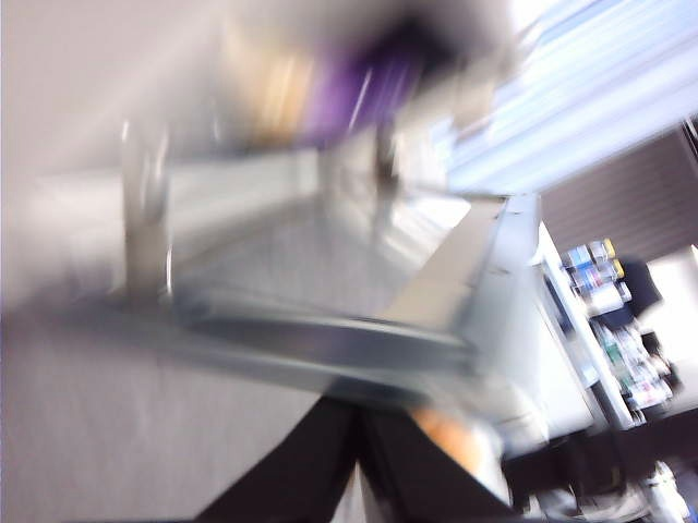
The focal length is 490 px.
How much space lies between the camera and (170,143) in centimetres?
27.6

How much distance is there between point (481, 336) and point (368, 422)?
0.183 feet

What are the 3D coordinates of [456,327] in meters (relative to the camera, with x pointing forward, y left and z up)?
(0.136, -0.027, -0.018)

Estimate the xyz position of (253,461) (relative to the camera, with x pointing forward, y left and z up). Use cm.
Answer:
(28.4, 5.9, -11.4)

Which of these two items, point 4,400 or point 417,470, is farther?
point 4,400

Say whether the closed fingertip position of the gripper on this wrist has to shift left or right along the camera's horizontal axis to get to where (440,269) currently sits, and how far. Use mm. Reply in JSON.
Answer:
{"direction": "right", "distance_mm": 30}

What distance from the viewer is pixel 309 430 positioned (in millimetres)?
91

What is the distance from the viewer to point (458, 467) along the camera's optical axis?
0.248 feet

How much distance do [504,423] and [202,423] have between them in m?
0.19

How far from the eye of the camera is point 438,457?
78mm

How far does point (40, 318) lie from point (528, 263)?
0.701 feet

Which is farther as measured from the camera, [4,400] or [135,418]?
[135,418]

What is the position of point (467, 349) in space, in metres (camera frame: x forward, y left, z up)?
(0.126, -0.028, -0.022)

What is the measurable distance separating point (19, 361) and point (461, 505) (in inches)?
7.88

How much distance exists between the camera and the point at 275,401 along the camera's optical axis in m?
0.32

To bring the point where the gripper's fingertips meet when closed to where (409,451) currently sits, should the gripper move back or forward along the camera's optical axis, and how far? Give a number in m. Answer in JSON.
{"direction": "back", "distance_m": 0.043}

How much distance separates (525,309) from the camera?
0.640 ft

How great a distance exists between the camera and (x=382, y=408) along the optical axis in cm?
9.7

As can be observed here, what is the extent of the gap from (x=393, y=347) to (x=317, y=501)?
0.148 feet

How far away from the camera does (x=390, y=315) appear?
14.6cm

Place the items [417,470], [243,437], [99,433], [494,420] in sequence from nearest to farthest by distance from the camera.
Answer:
[417,470]
[494,420]
[99,433]
[243,437]

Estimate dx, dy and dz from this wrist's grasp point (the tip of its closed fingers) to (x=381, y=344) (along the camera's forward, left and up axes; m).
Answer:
(-0.007, -0.005, 0.010)

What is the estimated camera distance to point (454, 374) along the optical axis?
112 mm

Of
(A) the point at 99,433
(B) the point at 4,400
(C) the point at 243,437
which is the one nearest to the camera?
(B) the point at 4,400

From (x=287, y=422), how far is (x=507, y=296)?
0.20 meters

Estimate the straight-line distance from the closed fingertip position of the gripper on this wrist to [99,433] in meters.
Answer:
0.15

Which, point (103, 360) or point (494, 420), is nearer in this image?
point (494, 420)
